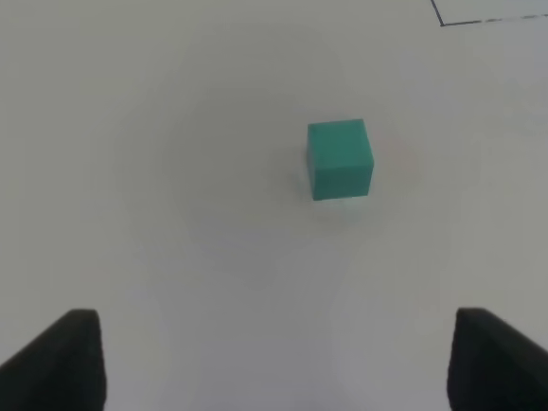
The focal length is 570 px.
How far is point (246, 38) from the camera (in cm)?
50.8
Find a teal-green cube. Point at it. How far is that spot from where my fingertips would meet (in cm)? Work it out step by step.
Where the fingertips would meet: at (282, 327), depth ≈ 12.4 cm
Teal-green cube: at (340, 152), depth ≈ 38.4 cm
Ahead = object depth - fingertip depth = 38.4 - 12.4 = 26.0 cm
Right of the fingertips ≈ 4.6 cm
Down from the fingertips ≈ -5.3 cm
Distance = sqrt(ahead^2 + right^2 + down^2) = sqrt(26.0^2 + 4.6^2 + (-5.3)^2) = 26.9 cm
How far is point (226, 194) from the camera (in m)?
0.41
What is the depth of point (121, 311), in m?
0.36
